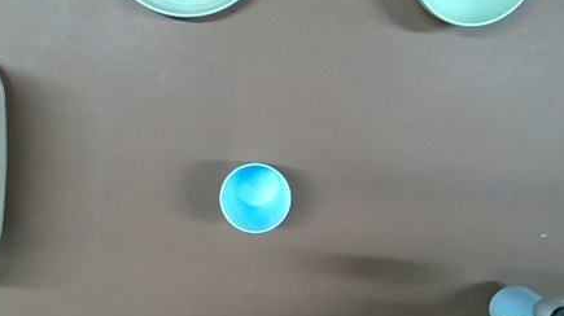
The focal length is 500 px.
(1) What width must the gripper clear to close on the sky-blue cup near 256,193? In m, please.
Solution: 0.084 metres, roughly.
